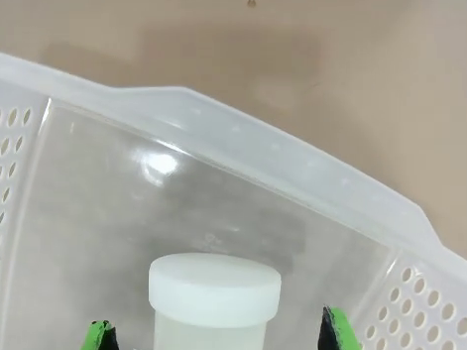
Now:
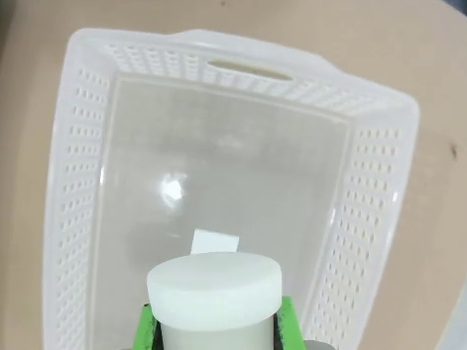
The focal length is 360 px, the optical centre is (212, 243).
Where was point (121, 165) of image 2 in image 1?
[43, 253]
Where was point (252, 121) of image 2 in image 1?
[257, 219]
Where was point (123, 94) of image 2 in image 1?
[50, 144]
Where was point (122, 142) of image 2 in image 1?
[45, 220]
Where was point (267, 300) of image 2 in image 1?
moved
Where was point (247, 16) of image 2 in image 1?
[285, 31]
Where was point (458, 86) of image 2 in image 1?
out of view
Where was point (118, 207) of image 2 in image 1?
[40, 308]
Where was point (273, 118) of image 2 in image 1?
[291, 218]
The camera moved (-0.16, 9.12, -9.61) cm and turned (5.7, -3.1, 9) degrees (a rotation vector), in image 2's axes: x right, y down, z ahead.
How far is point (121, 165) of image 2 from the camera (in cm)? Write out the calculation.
In image 1: (43, 253)
Lens distortion: too large to triangulate
Depth ≈ 25.9 cm
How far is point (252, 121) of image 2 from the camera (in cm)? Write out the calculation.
In image 1: (257, 219)
Lens distortion: too large to triangulate
Depth ≈ 25.4 cm
